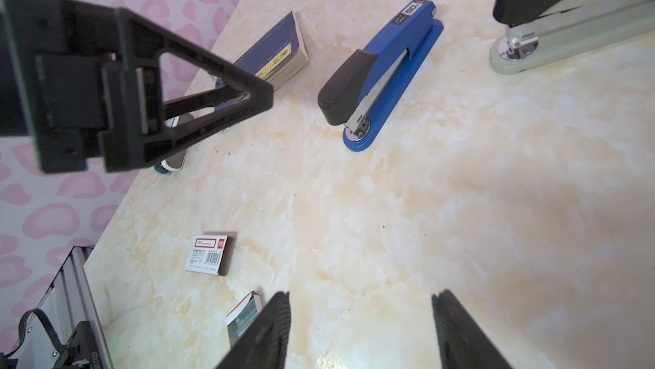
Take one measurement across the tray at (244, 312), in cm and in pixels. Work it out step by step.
Physical span: about 4.5 cm
Edges: (228, 333), (259, 294)
Apparent span = sqrt((259 - 228)^2 + (333 - 294)^2) = 50 px
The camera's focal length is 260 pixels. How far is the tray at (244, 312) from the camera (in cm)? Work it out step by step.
Depth = focal length * physical span / apparent span = 260 * 4.5 / 50 = 23.4 cm
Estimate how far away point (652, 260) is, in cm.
13.9
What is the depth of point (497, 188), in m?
0.190
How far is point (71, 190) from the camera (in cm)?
51.6
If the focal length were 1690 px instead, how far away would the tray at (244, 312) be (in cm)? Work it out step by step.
Depth = focal length * physical span / apparent span = 1690 * 4.5 / 50 = 152.1 cm
